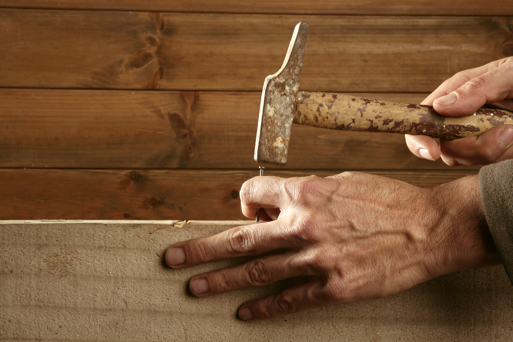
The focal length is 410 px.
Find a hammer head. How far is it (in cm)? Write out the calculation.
Pixel: (280, 103)
Opposite edges: (265, 162), (301, 21)
Size in the image = √((301 − 265)² + (162 − 21)²) = 146 px
Physical size ≈ 9.7 cm
Distance from the camera = focal length × physical size ÷ size in the image = 410 × 9.7 ÷ 146 = 27.2 cm
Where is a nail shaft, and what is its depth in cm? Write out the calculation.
Pixel: (258, 211)
Opposite edges: (257, 221), (261, 166)
Size in the image = √((261 − 257)² + (221 − 166)²) = 55 px
Physical size ≈ 3.8 cm
Distance from the camera = focal length × physical size ÷ size in the image = 410 × 3.8 ÷ 55 = 28.3 cm
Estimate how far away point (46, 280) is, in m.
0.246
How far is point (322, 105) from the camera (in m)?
0.298
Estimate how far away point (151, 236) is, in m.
0.250
